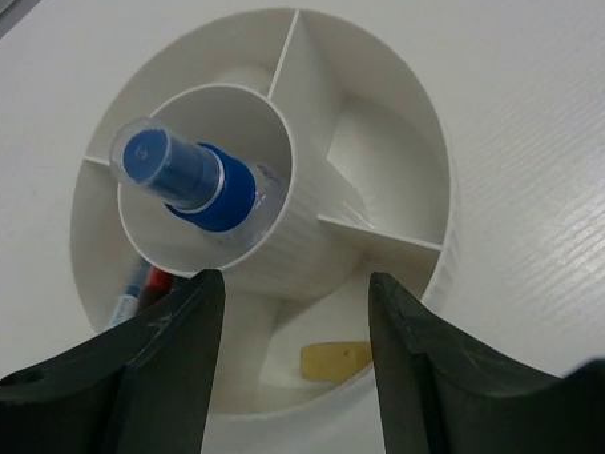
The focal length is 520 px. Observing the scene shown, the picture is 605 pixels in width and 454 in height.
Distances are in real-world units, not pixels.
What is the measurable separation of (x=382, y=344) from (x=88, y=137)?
0.911 feet

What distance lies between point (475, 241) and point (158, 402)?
0.599 ft

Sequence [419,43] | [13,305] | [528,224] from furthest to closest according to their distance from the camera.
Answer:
[13,305]
[419,43]
[528,224]

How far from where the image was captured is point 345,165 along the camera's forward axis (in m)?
0.259

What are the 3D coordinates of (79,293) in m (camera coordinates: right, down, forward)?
(-0.082, 0.024, 0.192)

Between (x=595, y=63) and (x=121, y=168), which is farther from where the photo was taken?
(x=595, y=63)

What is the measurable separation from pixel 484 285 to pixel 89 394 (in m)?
0.201

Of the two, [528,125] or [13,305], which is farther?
[13,305]

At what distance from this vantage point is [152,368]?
88 millimetres

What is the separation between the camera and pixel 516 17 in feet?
0.829

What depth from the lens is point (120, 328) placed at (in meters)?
0.102

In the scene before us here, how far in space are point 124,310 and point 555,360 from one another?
0.177 m

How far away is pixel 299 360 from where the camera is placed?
0.226 m

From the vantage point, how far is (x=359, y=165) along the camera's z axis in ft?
0.841

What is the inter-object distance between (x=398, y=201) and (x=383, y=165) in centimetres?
2.0

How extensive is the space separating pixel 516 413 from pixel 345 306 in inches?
7.31

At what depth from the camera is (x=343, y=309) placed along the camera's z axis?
0.752 ft

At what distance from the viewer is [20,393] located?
0.064m

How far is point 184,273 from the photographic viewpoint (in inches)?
6.03

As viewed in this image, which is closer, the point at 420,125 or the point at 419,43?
the point at 420,125

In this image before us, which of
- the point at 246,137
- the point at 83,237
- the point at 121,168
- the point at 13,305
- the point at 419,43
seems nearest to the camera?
the point at 121,168

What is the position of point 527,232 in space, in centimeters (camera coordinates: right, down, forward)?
(10.1, 0.2, 23.2)

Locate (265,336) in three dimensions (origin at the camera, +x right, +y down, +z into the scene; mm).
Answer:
(-16, 48, 230)
